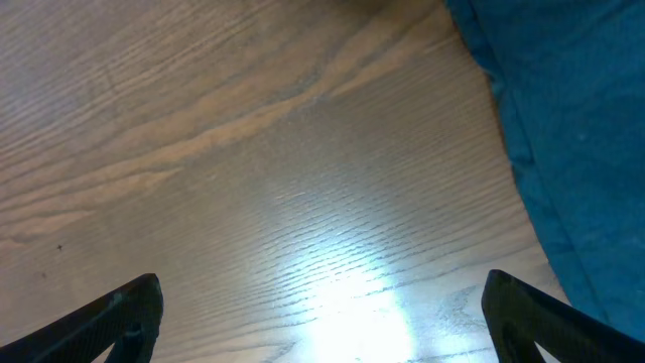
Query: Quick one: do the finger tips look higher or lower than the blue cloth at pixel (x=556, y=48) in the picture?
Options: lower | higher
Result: lower
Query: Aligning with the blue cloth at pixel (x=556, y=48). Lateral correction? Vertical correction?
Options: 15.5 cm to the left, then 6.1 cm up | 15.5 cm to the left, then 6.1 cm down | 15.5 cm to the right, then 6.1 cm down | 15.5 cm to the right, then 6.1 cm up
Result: 15.5 cm to the right, then 6.1 cm up
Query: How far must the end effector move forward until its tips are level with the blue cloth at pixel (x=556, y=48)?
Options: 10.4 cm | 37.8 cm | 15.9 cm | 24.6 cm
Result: 15.9 cm
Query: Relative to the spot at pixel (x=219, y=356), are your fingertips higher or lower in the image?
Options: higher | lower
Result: higher
